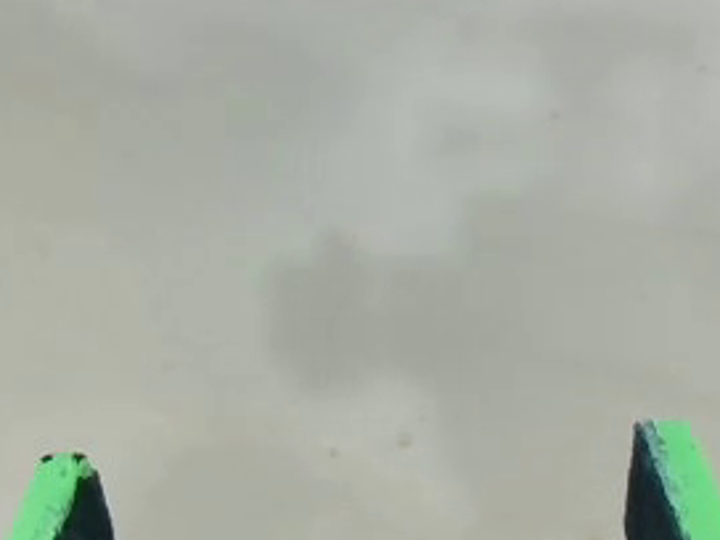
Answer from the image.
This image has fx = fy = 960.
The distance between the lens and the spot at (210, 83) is 32.5 centimeters.
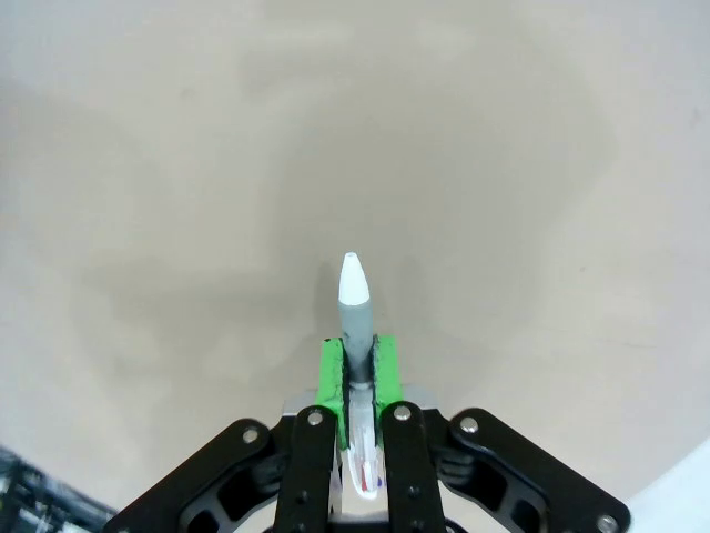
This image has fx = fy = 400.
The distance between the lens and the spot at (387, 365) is 12.7 centimeters.
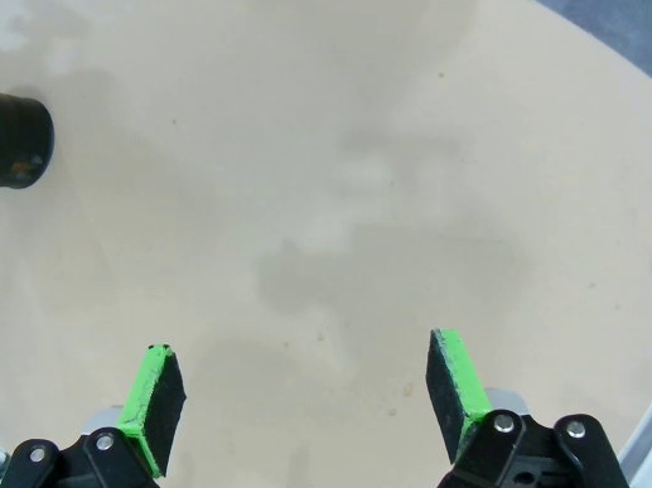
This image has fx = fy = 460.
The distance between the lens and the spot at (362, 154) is 31.7 centimeters.
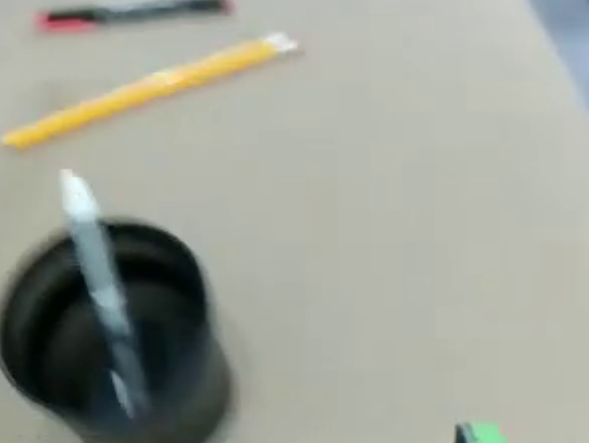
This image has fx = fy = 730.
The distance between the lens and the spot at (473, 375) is 34.4 centimeters.
